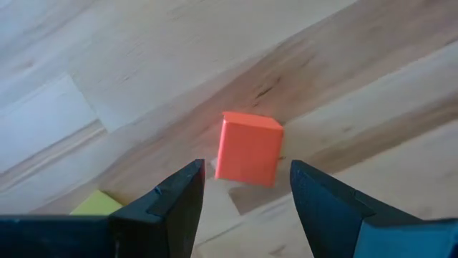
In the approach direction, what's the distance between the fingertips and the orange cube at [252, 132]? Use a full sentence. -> In the gripper's forward direction, the gap from the tips to the orange cube at [252, 132] measures 8 mm.
